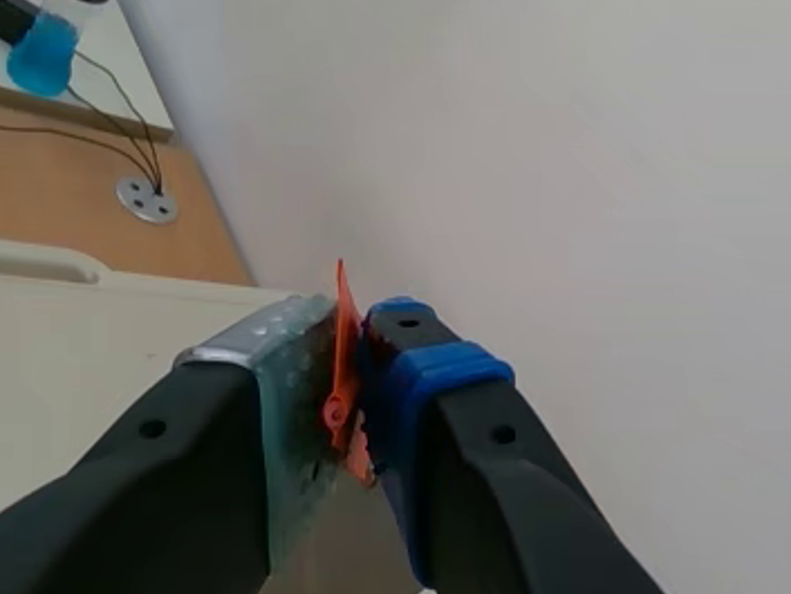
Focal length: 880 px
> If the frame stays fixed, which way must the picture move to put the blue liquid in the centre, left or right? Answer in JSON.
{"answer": "right"}
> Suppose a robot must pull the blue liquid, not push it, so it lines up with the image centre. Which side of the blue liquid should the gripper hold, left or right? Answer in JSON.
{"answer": "right"}
